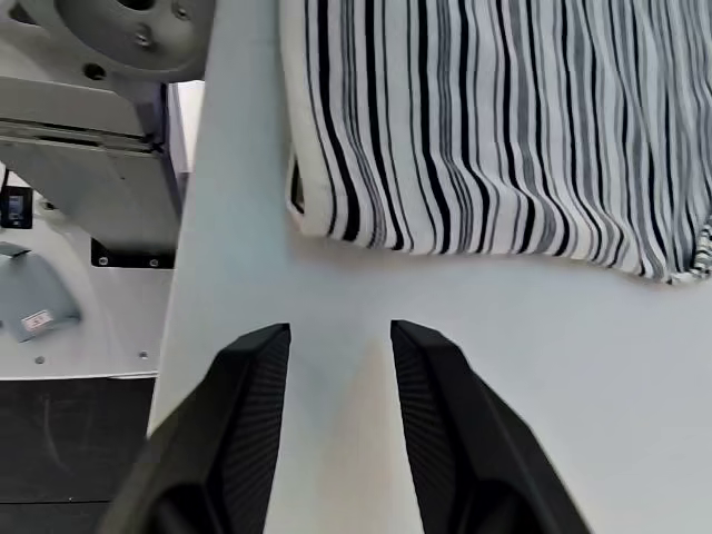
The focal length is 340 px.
Input: What is the distance between the camera and pixel x=337, y=79? (Unit: metres)
Output: 0.124 m
Input: Find the distance between pixel x=257, y=189 and the camera. (Unit: metres)
Output: 0.123 m
Input: Compute the depth of pixel x=497, y=146 in camera coordinates. (Unit: metres)
Output: 0.151 m
Input: What's the camera depth reading for pixel x=495, y=398? (Unit: metres)
Output: 0.066 m
Input: What distance is pixel x=680, y=20 from the camera at? (Unit: metres)
Output: 0.182 m
Input: Is pixel x=512, y=137 nearer the camera than pixel x=237, y=278 is?
Output: no
